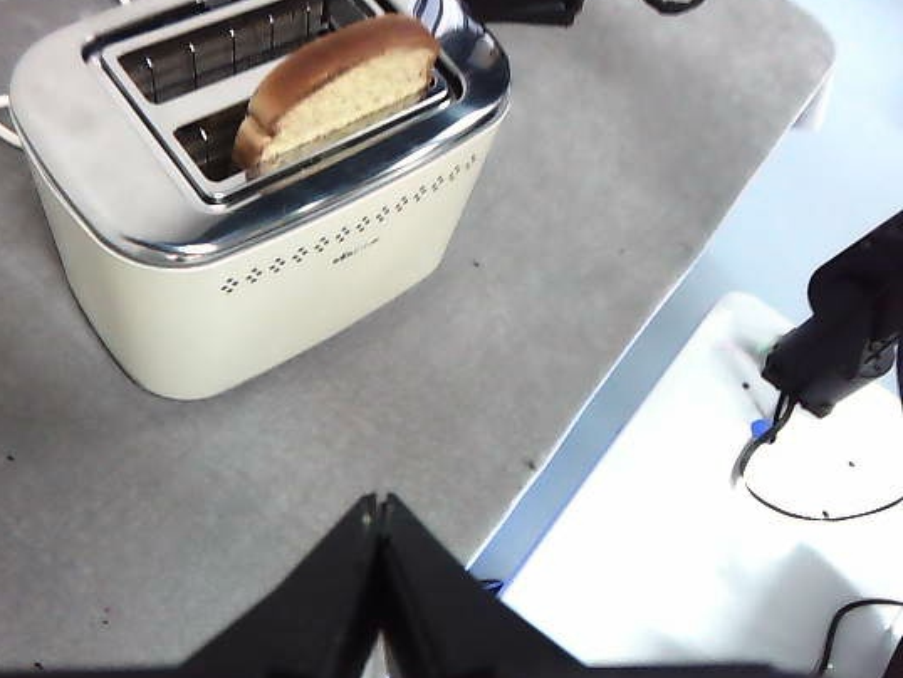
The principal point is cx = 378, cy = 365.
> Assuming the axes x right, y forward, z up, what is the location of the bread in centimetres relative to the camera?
(-0.5, 35.1, 13.6)
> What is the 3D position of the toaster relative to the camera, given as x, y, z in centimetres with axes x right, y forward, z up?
(-7.8, 34.8, 4.5)
